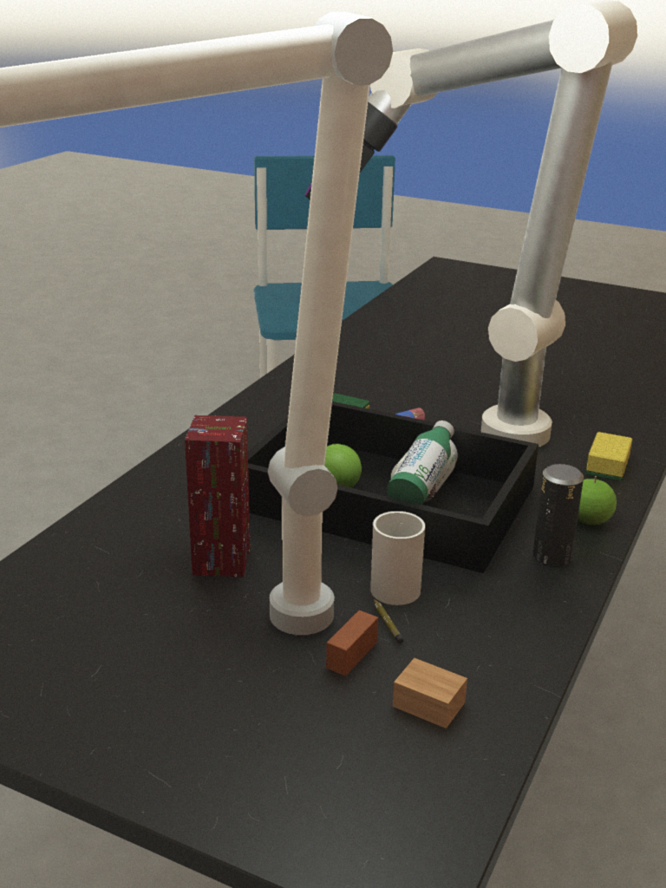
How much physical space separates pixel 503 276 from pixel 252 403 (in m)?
0.94

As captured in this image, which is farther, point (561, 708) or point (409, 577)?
point (409, 577)

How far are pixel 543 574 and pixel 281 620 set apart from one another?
14.56 inches

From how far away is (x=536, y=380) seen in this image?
5.494ft

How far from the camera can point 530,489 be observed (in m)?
1.57

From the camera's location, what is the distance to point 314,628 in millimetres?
1252

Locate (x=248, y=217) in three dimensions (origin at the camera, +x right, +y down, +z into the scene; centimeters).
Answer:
(-46.3, -124.3, 566.5)

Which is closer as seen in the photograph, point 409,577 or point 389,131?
point 409,577

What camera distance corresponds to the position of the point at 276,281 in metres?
4.69

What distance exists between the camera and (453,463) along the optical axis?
1570mm

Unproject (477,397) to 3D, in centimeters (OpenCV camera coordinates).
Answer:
(26.3, -8.5, 188.6)

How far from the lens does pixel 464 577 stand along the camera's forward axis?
4.502ft

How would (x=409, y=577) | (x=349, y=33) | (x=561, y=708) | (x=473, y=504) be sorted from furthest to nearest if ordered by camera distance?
1. (x=473, y=504)
2. (x=409, y=577)
3. (x=561, y=708)
4. (x=349, y=33)

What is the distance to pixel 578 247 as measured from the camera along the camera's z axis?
5.25 metres

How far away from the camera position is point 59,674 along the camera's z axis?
1.19 m

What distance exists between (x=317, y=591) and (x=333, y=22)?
0.64 meters

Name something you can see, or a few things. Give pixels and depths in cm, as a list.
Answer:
- box (218, 494): 130.9 cm
- mug (397, 558): 128.3 cm

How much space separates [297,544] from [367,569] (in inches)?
7.91
